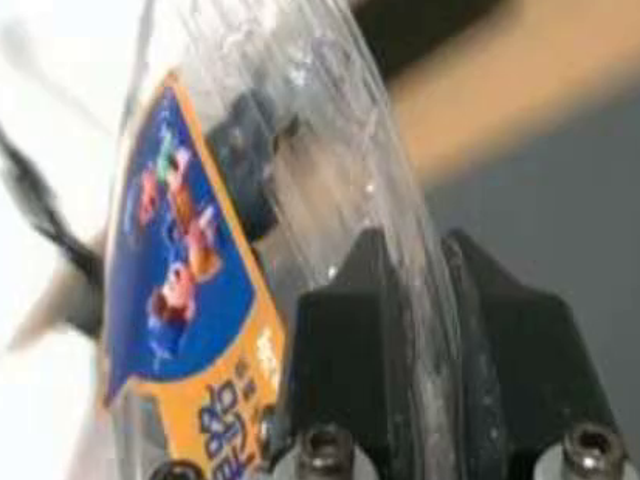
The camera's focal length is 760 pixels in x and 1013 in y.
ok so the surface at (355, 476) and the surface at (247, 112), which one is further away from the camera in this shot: surface at (247, 112)
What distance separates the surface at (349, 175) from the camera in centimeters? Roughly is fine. 15
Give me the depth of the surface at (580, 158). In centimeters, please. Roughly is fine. 45
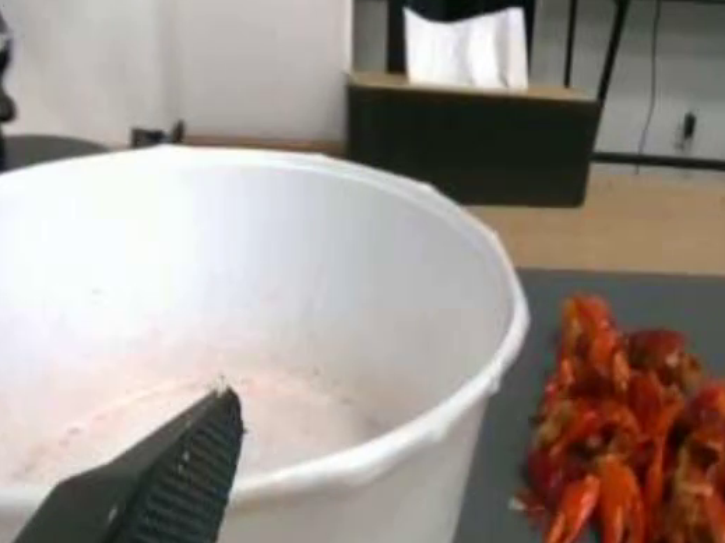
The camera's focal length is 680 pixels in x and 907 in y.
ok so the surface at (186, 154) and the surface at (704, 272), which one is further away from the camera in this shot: surface at (704, 272)
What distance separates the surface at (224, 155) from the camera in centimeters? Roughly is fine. 35
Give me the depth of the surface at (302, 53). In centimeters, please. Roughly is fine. 65
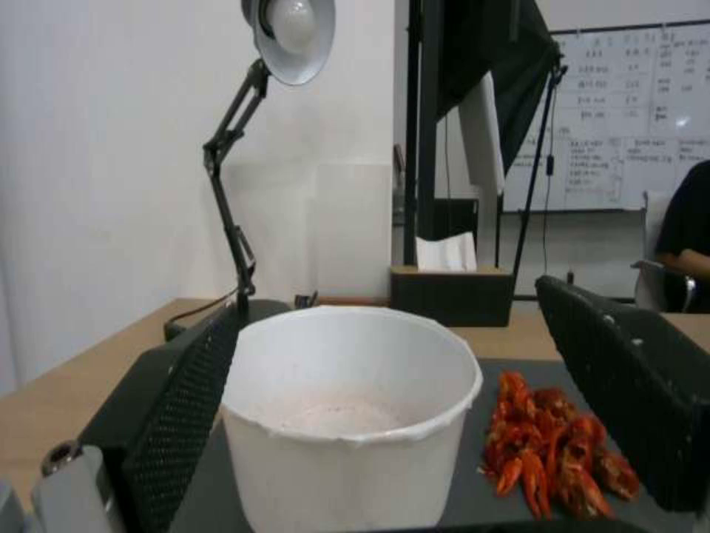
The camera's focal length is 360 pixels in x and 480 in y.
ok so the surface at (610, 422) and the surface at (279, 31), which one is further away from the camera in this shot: surface at (279, 31)
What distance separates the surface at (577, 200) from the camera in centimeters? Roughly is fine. 241
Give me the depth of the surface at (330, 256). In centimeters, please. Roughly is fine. 74
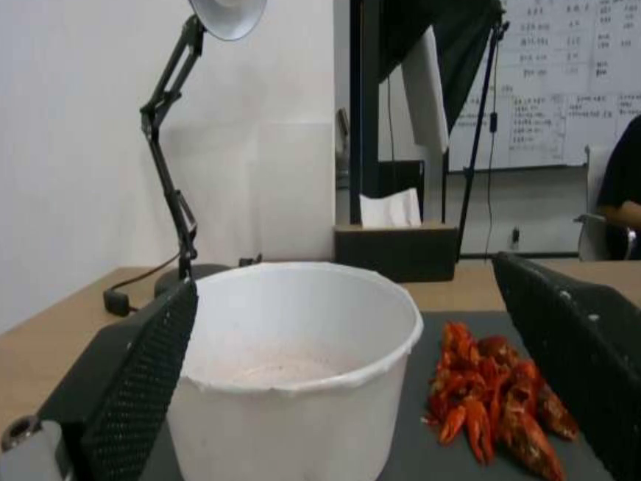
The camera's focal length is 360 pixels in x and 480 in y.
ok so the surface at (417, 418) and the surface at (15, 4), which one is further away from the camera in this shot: surface at (15, 4)
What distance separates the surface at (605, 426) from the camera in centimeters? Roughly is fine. 8
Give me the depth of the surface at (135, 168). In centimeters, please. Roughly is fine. 76
